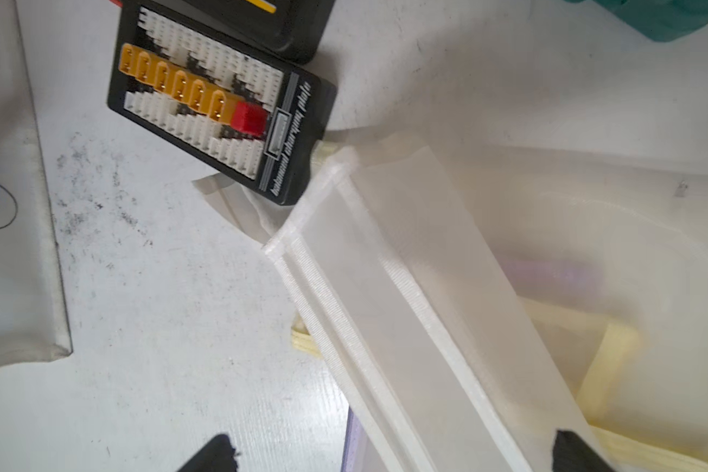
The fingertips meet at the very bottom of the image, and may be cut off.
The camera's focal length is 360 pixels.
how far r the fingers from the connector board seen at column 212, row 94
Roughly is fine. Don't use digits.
nineteen centimetres
